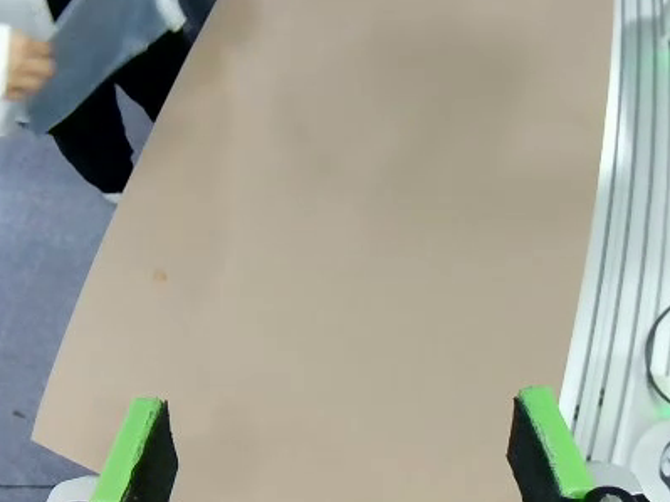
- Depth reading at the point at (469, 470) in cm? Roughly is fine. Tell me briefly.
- The point at (469, 470) is at a depth of 62 centimeters.
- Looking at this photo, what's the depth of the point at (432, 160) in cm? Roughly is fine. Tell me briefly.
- The estimated depth of the point at (432, 160) from the camera is 74 centimeters.
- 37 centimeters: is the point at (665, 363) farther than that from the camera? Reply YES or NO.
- YES
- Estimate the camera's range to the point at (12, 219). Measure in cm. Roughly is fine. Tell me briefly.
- From the viewpoint of this photo, the point at (12, 219) is 189 centimeters away.
